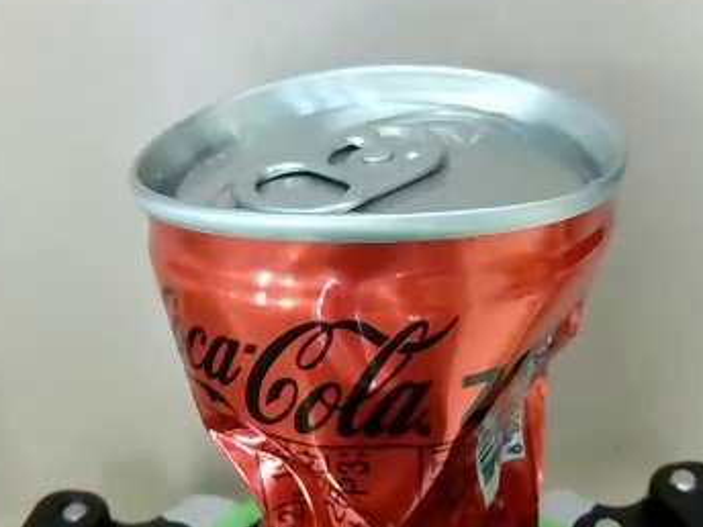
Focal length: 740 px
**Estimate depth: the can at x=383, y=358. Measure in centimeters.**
Looks like 8.9 centimeters.

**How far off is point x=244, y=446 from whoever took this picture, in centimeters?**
Its depth is about 9.7 centimeters.

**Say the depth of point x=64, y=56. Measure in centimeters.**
Looks like 13.0 centimeters.

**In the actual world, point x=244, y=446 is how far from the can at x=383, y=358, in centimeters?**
It comes to 2.4 centimeters.

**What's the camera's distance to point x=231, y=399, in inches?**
Around 3.8 inches.

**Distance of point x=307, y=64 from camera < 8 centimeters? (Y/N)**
N

